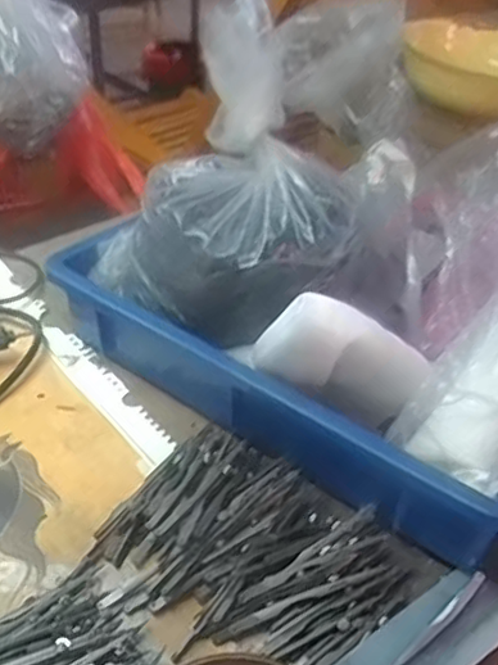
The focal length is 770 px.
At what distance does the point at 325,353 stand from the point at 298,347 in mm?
18

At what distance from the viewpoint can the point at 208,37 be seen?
556 millimetres

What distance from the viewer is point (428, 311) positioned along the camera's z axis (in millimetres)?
626

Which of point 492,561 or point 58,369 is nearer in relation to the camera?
point 492,561

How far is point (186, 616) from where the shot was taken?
0.470 meters

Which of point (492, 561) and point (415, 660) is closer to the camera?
point (415, 660)

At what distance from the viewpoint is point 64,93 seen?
1020 millimetres

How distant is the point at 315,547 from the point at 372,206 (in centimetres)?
27.5

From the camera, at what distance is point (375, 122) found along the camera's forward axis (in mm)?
878

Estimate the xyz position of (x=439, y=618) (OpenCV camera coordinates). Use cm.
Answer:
(12.0, 18.0, 47.4)

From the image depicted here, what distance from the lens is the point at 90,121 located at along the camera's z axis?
1071 millimetres

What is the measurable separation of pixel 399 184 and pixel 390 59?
0.330m

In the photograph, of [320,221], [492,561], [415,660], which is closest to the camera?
[415,660]

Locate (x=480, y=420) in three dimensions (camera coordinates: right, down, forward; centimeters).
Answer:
(14.2, 5.6, 48.6)

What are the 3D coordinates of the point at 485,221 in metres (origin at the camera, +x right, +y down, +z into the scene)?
(0.178, -0.079, 0.625)

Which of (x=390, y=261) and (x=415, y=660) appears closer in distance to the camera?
(x=415, y=660)

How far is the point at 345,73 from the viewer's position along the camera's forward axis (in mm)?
917

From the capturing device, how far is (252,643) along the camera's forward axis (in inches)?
17.94

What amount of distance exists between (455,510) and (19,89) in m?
0.750

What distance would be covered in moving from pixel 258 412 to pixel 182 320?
9.8 cm

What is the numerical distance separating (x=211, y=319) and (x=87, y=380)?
0.462 feet

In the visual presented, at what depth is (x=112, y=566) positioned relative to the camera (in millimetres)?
495

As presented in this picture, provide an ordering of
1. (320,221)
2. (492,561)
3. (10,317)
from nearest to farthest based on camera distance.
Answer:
(492,561) → (320,221) → (10,317)
